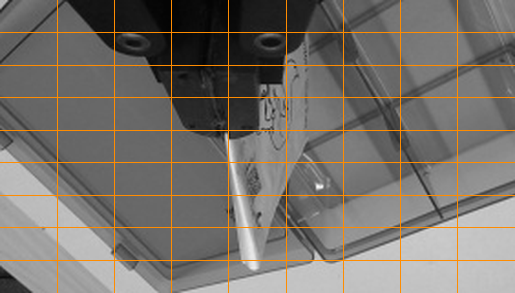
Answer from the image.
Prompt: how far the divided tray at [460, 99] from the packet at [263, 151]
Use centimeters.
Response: ~13.3 centimeters

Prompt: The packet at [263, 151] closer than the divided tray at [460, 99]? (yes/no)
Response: Yes

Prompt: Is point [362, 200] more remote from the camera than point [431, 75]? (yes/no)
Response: Yes

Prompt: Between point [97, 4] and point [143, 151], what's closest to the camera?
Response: Point [97, 4]

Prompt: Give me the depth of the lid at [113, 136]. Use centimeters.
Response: ~23.6 centimeters

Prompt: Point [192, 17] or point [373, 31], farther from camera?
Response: Point [373, 31]

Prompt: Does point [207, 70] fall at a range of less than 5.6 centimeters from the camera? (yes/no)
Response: No

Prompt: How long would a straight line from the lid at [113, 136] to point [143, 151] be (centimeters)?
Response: ~1.9 centimeters

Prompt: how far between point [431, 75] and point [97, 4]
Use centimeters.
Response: ~17.6 centimeters

